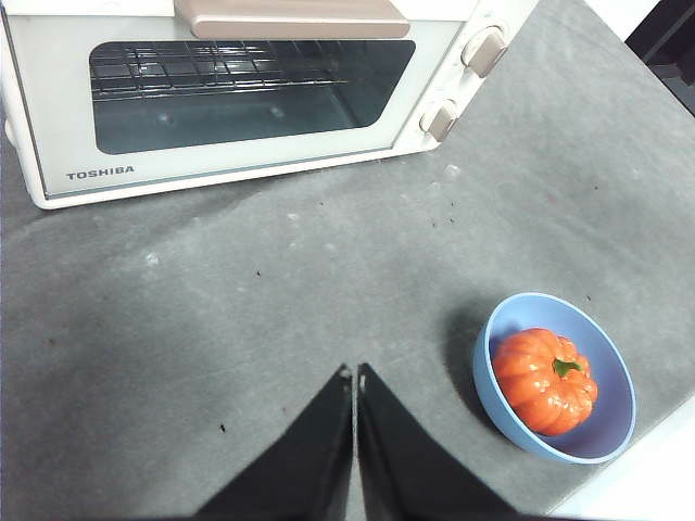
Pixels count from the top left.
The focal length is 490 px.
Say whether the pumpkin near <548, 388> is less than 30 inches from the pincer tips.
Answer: Yes.
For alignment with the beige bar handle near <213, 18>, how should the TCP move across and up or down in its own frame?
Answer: 2.7 inches left; 3.8 inches up.
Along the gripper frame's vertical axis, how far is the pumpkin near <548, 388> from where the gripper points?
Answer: 5.8 inches down.
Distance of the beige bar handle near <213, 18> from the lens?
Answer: 9.4 inches.
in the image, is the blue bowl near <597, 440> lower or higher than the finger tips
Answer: Lower.
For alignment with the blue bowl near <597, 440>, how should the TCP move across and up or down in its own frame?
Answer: 7.2 inches right; 7.5 inches down.
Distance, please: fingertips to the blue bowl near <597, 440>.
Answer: 13.1 inches.
